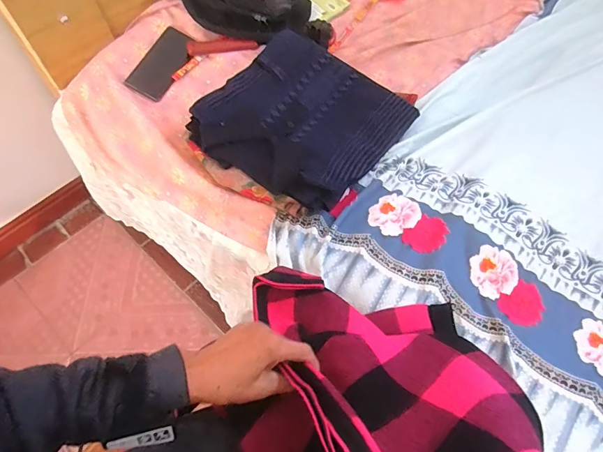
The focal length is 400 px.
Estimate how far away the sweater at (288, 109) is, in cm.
74.8
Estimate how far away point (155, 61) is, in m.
0.81
